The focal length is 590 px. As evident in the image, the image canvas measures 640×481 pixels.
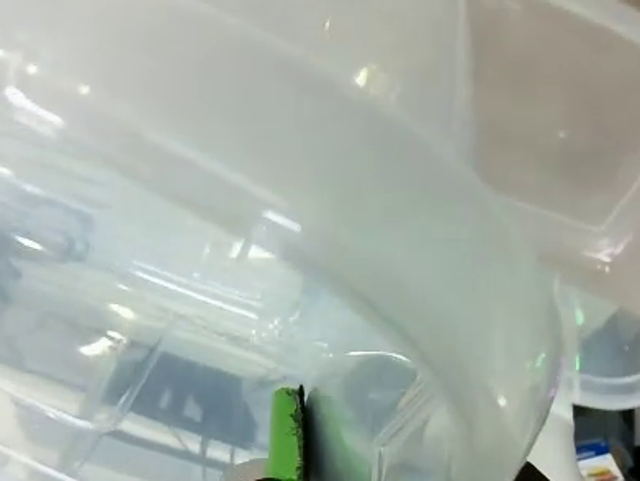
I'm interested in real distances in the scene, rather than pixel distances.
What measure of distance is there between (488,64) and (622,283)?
197 mm

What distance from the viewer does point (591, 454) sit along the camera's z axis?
140.3 centimetres

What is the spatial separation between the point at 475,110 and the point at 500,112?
1.4cm

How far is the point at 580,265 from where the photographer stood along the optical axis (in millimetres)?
384

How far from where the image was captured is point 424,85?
1.017ft

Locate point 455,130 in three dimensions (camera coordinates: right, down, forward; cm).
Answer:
(7.8, -6.4, 33.4)

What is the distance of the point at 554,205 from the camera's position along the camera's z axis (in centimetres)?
35.6

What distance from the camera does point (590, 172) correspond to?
0.334m

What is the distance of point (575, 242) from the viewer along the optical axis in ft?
1.223

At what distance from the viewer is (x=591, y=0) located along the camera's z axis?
26.4 cm

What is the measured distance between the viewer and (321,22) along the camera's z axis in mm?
288

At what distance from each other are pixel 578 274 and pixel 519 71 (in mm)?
163

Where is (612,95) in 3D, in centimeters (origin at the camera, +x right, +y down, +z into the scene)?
(16.2, -8.3, 29.6)

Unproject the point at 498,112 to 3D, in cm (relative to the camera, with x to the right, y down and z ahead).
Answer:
(10.0, -7.3, 32.1)

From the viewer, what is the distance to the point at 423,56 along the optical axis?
29.9cm
